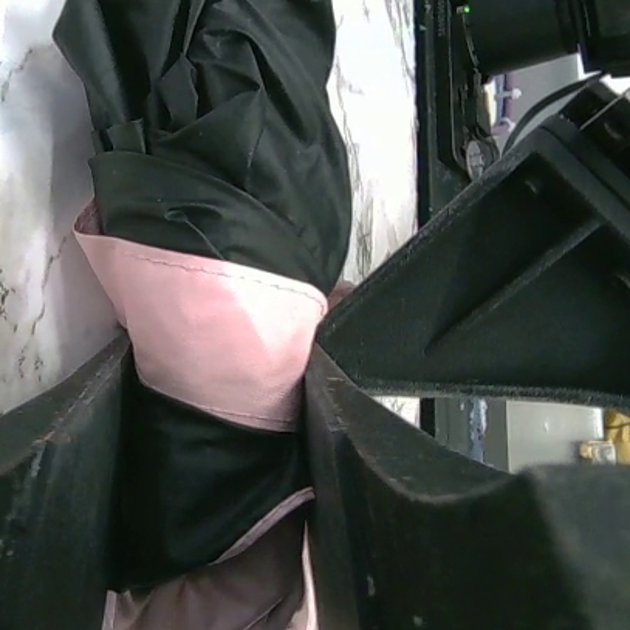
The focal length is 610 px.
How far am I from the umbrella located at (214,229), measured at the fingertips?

1.7 inches

